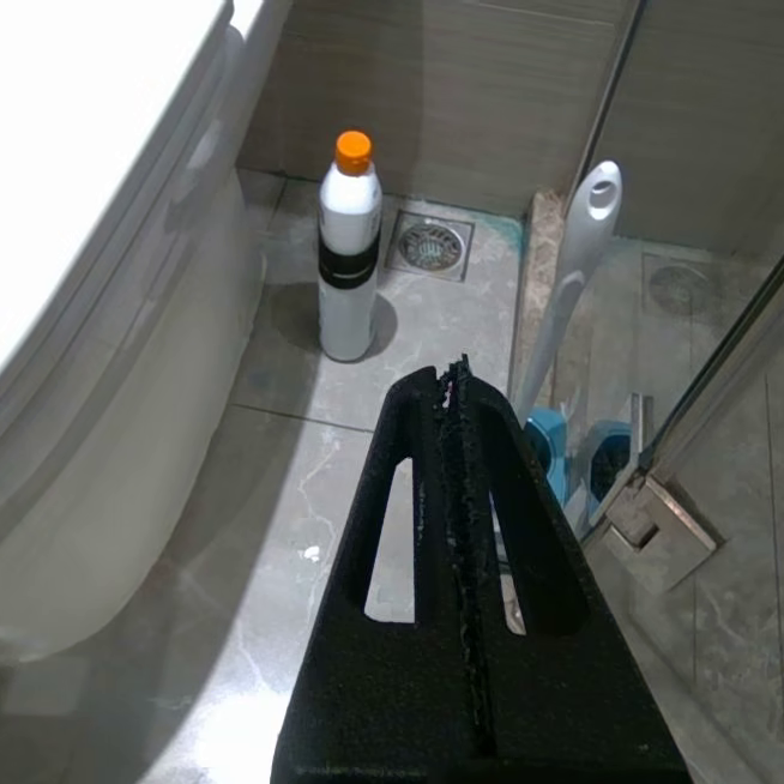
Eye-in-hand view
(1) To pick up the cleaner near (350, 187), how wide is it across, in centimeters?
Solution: About 5.8 centimeters.
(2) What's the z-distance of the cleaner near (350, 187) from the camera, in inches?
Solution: The depth is 26.7 inches.
